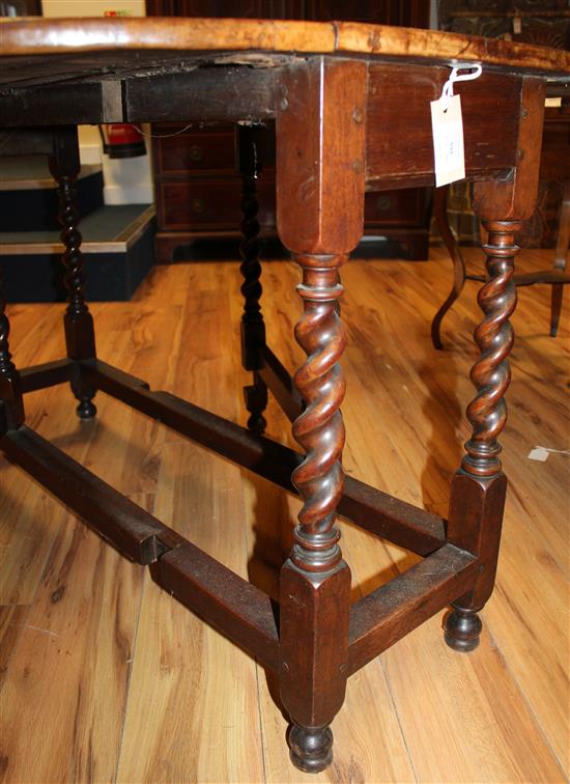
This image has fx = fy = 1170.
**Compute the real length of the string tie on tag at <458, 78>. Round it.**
5 centimeters

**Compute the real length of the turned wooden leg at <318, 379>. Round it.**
70 centimeters

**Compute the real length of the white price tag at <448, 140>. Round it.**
9 centimeters

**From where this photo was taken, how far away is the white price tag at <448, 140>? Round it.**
121 centimeters

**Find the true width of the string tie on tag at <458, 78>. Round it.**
2 centimeters

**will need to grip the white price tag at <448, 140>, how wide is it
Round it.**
3 centimeters

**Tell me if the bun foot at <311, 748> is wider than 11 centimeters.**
no

